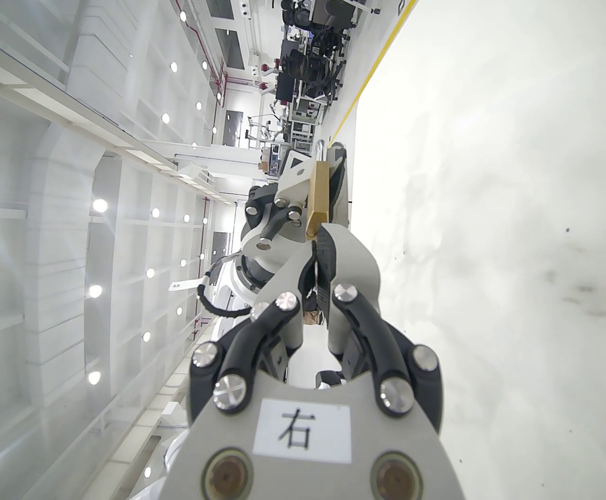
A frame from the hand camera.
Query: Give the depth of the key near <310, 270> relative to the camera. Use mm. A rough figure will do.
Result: Roughly 123 millimetres
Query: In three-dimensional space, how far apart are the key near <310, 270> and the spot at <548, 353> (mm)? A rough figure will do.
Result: Roughly 179 millimetres
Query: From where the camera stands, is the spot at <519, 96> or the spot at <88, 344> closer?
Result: The spot at <519, 96>
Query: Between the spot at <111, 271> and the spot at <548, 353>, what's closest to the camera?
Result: The spot at <548, 353>
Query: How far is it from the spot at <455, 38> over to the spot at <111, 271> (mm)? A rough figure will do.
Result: Roughly 5530 millimetres
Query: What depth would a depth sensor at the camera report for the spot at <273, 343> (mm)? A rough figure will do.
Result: Roughly 88 millimetres
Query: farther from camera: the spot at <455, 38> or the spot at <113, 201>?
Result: The spot at <113, 201>
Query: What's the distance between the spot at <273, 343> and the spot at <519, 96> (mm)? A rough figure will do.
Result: Roughly 264 millimetres
